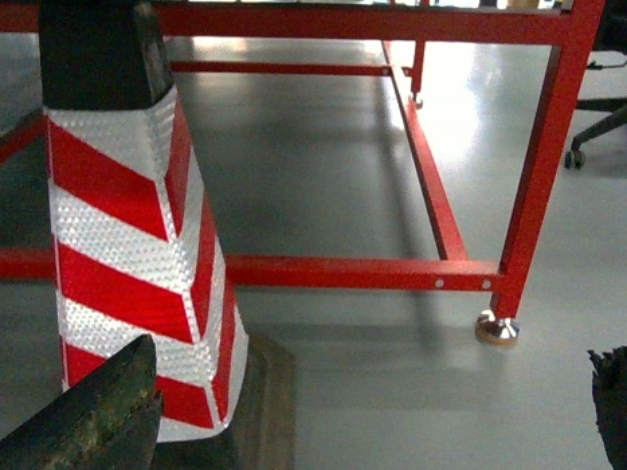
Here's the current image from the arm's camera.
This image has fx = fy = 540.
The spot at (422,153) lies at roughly 138 cm from the camera.
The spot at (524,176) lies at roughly 87 cm from the camera.
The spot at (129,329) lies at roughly 60 cm from the camera.
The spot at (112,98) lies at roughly 51 cm from the camera.
